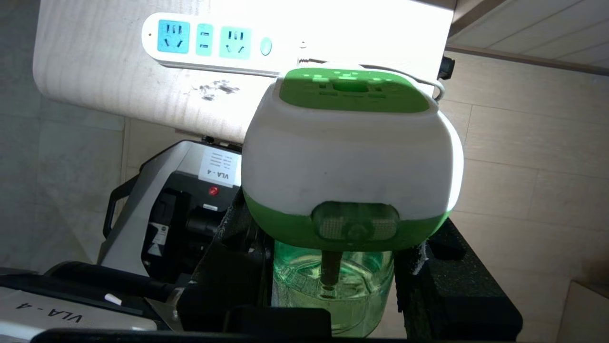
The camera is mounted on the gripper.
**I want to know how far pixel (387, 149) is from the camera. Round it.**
0.06 m

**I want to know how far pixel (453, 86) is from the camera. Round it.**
1.09 m

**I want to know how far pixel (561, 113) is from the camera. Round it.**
1.08 m

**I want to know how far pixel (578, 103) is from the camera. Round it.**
1.06 m

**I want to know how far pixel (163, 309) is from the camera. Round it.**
0.37 m

